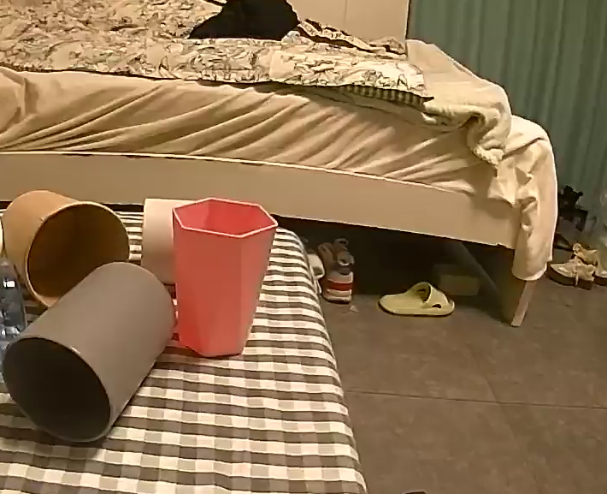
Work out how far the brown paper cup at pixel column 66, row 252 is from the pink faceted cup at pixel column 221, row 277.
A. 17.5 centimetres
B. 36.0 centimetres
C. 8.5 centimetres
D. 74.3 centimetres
A
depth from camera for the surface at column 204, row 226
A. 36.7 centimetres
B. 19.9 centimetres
A
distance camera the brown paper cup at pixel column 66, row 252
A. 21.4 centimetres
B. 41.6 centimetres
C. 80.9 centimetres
B
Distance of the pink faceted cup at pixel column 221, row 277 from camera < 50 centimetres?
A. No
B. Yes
B
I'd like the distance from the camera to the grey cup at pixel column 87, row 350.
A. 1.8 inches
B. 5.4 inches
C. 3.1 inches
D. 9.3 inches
D
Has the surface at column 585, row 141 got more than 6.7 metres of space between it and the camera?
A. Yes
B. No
B
